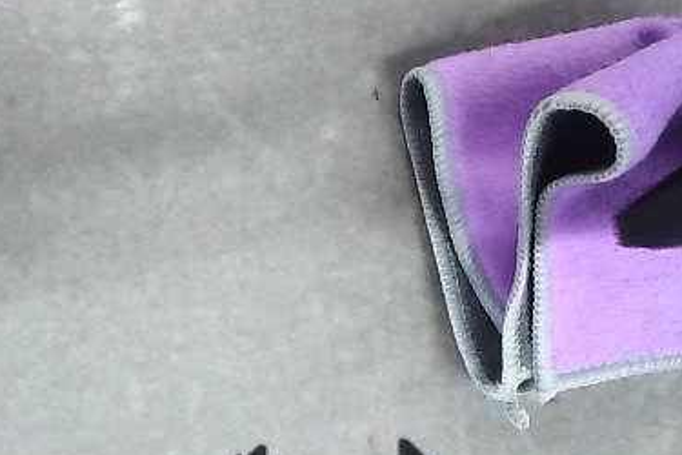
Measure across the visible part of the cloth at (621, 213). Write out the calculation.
Actual span ≈ 12.0 cm
Edges: (582, 31), (656, 368)
Apparent span = √((656 - 582)² + (368 - 31)²) = 345 px
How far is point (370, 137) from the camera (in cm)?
27.3
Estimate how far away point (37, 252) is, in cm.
23.9
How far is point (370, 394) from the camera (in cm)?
27.2
